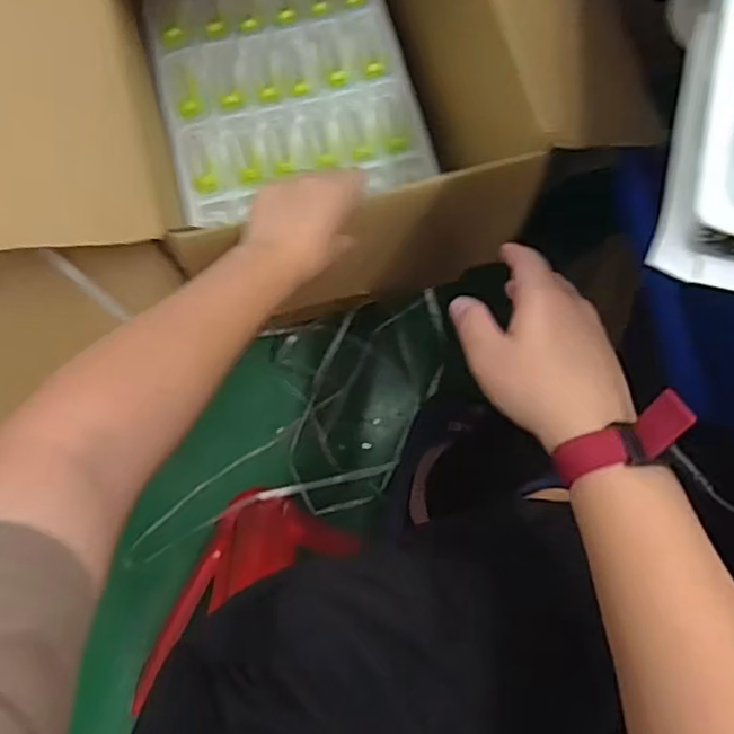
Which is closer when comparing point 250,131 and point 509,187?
point 509,187

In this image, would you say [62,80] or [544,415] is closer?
[544,415]

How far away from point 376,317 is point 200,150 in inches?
14.38

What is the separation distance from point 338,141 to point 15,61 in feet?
1.334

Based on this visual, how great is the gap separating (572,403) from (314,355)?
2.365 feet

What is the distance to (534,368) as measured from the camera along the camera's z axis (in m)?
0.380

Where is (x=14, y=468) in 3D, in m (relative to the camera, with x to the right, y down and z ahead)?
(-0.172, 0.049, 0.326)

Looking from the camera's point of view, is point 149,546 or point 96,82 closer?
point 96,82

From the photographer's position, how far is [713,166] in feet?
0.967

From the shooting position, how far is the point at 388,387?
1.083 metres

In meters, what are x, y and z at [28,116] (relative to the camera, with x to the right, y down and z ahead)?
(-0.305, -0.226, 0.594)

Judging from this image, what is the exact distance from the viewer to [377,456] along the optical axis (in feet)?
3.562

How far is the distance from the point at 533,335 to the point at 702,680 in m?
0.181

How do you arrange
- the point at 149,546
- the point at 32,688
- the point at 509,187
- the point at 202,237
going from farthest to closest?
1. the point at 149,546
2. the point at 509,187
3. the point at 202,237
4. the point at 32,688

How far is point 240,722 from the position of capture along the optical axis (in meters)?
0.441

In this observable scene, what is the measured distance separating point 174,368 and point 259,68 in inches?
24.54

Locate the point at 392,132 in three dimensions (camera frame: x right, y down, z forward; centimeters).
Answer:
(3.4, -31.2, 89.4)

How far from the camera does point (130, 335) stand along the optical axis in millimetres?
407

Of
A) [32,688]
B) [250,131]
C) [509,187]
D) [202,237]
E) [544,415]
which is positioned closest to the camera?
[32,688]

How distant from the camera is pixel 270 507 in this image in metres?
1.010

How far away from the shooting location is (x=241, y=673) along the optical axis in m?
0.470

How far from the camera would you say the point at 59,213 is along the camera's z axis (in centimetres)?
56.4

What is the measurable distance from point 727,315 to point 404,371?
506 mm
